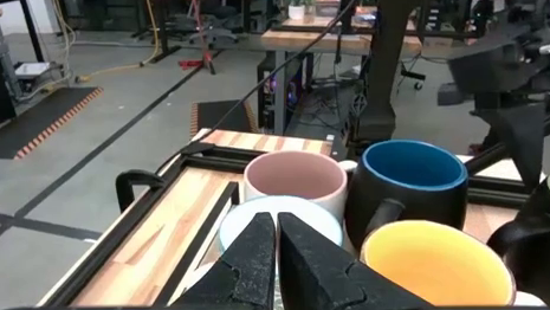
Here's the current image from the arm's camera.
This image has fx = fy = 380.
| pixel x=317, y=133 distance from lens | 291.0cm |
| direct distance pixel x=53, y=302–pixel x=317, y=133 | 250.3cm |
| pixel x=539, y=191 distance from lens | 34.0cm |
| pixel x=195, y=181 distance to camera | 85.3cm |
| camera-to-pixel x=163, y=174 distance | 83.4cm |
